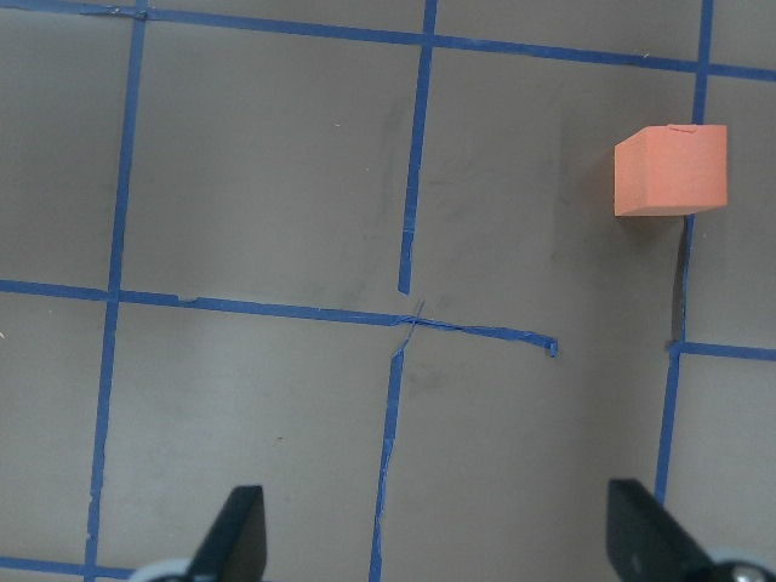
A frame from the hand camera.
Query: I need to know whether the orange block at (671, 171) is less than 25 in from the hand's fingertips.
Result: yes
